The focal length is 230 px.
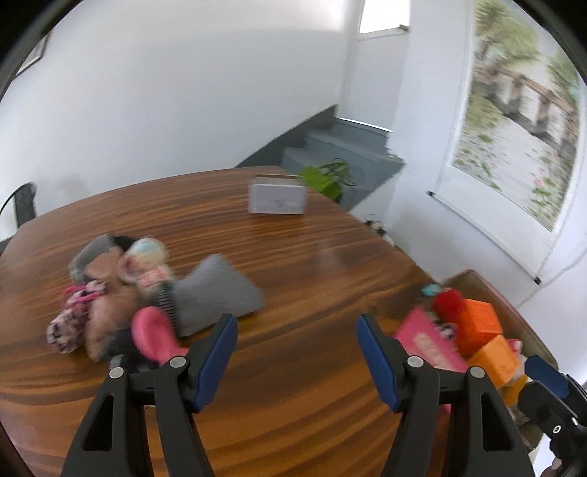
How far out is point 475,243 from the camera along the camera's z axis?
0.875 metres

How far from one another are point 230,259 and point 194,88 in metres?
1.626

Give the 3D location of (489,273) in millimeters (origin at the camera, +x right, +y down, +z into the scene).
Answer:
(955, 72, 816)

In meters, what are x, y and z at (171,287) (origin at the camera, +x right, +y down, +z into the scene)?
(-0.123, 0.029, 0.197)

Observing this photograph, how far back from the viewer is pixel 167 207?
411 millimetres

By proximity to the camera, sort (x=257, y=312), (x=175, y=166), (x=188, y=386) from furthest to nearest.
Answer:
(x=175, y=166) → (x=257, y=312) → (x=188, y=386)

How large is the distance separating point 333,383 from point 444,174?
1235 millimetres

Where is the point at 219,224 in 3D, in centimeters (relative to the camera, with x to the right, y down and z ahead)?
(-13.7, -6.1, 38.4)

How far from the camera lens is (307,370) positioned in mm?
197

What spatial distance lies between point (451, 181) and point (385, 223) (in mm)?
598

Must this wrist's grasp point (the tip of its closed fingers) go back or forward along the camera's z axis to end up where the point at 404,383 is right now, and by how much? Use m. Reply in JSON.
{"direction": "back", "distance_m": 0.066}

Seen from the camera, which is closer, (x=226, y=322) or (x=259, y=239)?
(x=226, y=322)

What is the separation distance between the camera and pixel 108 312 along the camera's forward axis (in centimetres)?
16.1

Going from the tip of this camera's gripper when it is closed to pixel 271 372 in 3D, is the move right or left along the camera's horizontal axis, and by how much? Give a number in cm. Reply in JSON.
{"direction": "left", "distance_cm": 2.3}

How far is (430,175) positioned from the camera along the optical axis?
3.471ft

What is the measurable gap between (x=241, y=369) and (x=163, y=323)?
83mm

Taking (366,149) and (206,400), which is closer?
(206,400)

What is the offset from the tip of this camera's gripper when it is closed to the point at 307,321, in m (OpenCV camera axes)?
(0.013, 0.036, 0.114)

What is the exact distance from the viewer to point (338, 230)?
41.9 centimetres

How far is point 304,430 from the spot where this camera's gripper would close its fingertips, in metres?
0.110

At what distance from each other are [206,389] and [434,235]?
134.9 centimetres

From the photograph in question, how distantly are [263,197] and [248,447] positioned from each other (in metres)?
0.389

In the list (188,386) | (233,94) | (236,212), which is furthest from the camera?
(233,94)

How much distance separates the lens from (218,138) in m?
1.508

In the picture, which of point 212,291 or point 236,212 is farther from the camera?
point 236,212

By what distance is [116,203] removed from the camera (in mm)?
411

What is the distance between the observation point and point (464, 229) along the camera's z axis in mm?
929
